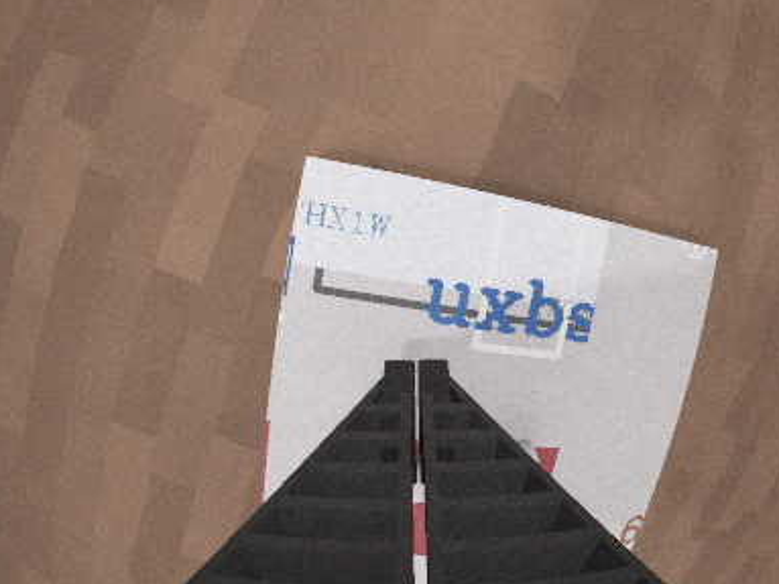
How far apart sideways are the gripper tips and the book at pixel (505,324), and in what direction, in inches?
Right 0.9in

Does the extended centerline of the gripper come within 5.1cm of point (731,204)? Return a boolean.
False

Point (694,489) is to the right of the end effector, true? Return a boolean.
True

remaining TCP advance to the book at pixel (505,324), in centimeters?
1.4cm

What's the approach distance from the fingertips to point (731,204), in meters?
0.048m

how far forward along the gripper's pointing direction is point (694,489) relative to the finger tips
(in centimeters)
0.7cm

